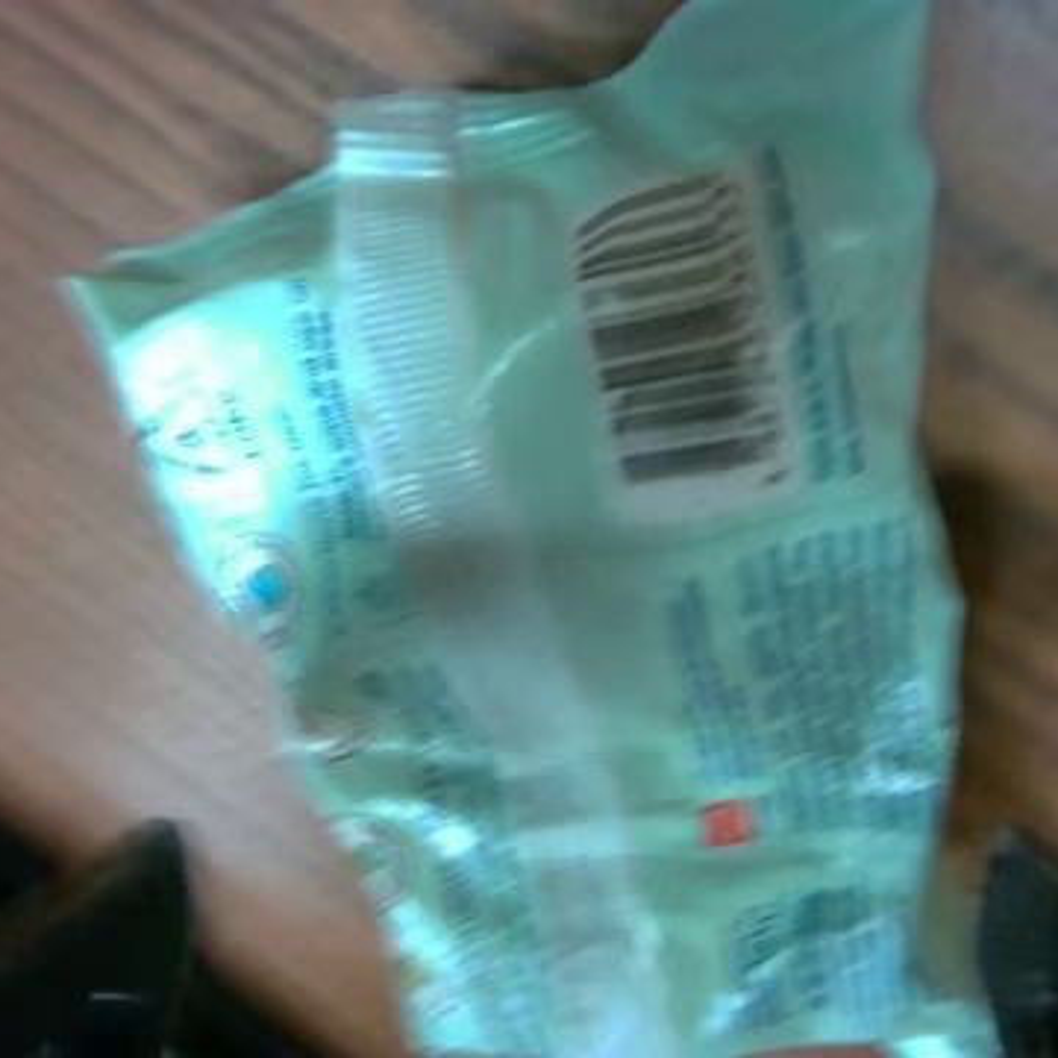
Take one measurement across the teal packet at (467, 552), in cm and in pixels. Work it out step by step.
Physical size ~ 7.3 cm
Edges: (197, 571), (936, 521)
Size in pixels = sqrt((936 - 197)**2 + (571 - 521)**2) = 741 px
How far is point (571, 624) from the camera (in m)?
0.091
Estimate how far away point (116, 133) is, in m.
0.110
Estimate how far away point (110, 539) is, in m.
0.140
